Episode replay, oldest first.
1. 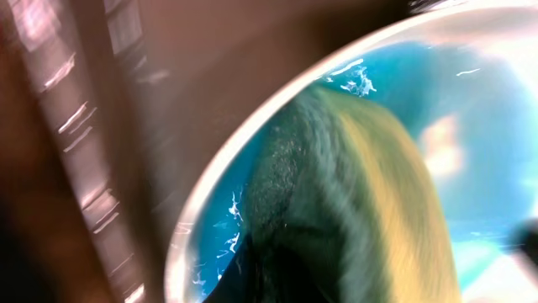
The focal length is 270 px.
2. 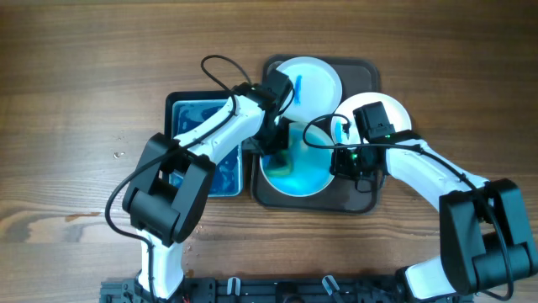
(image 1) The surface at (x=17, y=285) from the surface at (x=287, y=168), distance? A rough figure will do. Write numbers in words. eleven centimetres
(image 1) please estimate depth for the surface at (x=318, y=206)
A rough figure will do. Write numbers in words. nine centimetres
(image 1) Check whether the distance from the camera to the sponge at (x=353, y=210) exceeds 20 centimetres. no
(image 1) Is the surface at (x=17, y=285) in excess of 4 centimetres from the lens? yes
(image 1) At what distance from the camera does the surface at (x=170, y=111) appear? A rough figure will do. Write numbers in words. eight centimetres
